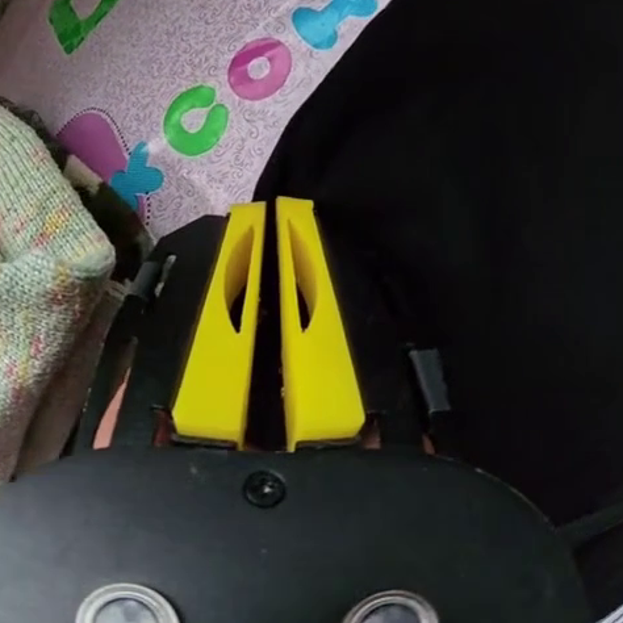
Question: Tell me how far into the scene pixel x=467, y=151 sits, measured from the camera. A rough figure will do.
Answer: approximately 0.14m

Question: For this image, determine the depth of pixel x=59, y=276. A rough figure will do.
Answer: approximately 0.10m

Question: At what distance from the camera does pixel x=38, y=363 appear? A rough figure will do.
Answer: approximately 0.11m

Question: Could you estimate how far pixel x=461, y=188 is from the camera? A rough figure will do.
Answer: approximately 0.14m

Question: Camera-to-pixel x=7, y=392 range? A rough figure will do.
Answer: approximately 0.11m

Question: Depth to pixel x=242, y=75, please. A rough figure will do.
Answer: approximately 0.17m

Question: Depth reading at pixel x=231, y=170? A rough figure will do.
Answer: approximately 0.18m

